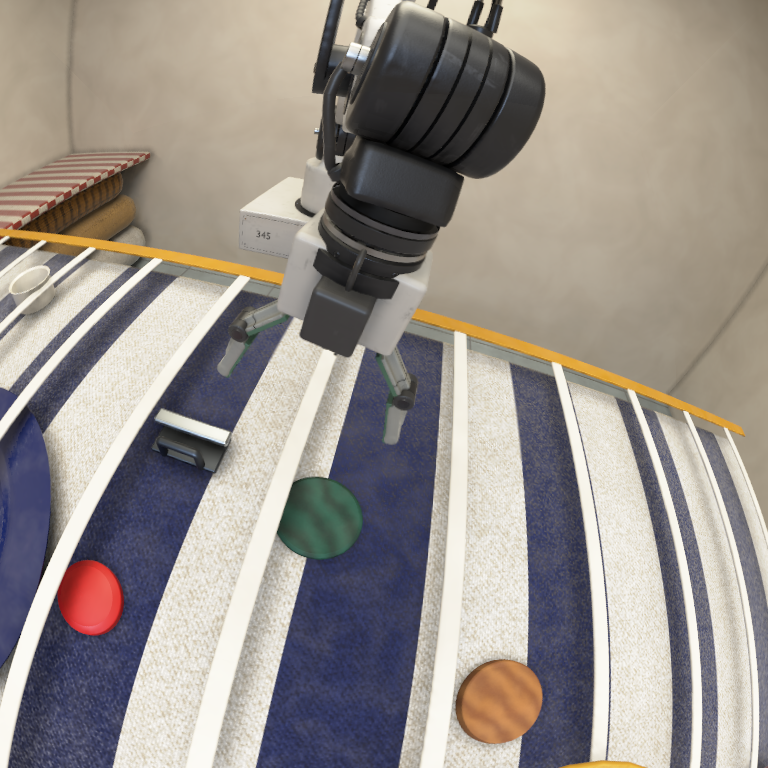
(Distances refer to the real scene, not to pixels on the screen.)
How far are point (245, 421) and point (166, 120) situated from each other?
6.747ft

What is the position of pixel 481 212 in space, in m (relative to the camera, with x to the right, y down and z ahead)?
(0.490, -0.862, 1.687)

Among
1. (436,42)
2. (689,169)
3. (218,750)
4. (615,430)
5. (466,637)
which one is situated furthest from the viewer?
(689,169)

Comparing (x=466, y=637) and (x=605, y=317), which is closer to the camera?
(x=466, y=637)

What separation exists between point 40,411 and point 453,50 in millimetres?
658

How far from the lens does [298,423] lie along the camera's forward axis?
45.8cm

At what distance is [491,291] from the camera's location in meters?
2.00

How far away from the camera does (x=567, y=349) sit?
7.147 ft

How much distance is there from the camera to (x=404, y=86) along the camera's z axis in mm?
109

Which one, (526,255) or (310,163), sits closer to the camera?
(310,163)

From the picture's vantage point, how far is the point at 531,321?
2088 mm

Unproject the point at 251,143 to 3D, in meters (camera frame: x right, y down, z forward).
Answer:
(-0.684, -1.242, 1.556)

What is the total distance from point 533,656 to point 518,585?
100mm

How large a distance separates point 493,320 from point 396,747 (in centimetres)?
212.3

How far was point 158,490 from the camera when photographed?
39.3cm

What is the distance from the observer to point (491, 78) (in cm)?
10.8

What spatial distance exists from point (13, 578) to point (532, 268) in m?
2.21

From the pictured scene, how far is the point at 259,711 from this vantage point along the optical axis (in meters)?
0.26

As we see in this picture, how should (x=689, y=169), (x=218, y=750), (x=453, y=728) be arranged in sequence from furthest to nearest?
(x=689, y=169) > (x=453, y=728) > (x=218, y=750)

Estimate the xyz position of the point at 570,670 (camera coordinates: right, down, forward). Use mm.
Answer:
(239, 368, 334)

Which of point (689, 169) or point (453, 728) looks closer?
point (453, 728)

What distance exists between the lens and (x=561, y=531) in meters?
0.48

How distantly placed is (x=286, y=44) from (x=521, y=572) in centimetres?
207.6
